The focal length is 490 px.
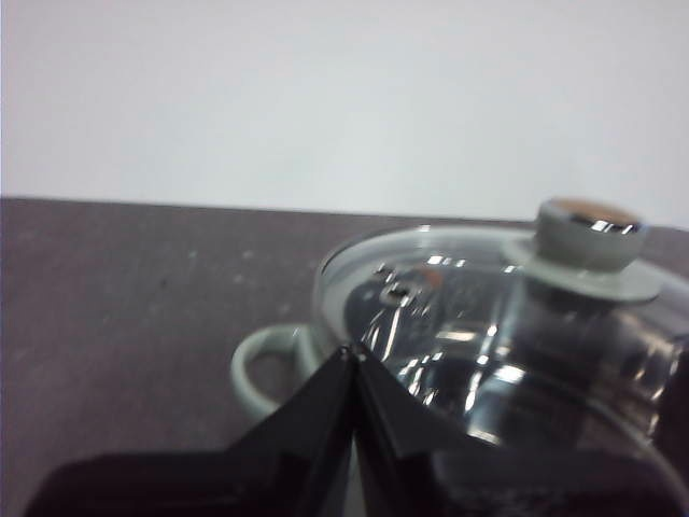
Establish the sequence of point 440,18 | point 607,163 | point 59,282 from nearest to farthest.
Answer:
point 59,282
point 440,18
point 607,163

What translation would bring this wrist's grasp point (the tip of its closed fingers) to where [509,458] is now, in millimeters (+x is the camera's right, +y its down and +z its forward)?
(18, -4, -76)

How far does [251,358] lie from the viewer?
220mm

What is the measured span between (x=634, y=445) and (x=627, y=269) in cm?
15.9

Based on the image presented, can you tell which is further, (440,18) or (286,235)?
(440,18)

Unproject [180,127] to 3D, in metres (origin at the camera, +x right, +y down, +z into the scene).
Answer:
(-0.253, -0.193, 0.721)

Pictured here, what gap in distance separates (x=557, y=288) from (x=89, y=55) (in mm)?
667

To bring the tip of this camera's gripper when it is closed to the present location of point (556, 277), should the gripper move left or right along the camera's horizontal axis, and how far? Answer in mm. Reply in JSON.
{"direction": "right", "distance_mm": 92}

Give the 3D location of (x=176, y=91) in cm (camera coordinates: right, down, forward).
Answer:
(-25.1, -23.9, 69.9)

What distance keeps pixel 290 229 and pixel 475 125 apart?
387 millimetres

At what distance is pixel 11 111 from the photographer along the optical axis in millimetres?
650

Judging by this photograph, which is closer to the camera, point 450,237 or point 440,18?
point 450,237

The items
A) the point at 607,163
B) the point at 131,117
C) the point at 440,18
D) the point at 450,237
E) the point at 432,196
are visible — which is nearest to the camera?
the point at 450,237

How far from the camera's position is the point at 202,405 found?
1.144 ft

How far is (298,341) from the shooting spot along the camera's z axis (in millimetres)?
233

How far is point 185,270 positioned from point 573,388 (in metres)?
0.401

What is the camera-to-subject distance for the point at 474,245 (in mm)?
318

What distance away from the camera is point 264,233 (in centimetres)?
68.5

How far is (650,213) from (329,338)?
108.5cm

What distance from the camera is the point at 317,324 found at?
0.751 feet

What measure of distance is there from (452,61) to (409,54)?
0.250ft

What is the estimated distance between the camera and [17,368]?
0.355 m

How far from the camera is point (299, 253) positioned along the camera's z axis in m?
0.636

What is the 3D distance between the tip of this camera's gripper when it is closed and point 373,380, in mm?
28

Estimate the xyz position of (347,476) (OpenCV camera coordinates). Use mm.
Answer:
(-1, 54, 121)

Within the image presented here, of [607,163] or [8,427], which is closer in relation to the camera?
[8,427]

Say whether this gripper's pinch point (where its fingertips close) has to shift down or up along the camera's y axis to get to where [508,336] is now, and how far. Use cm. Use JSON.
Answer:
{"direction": "down", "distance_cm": 2.5}
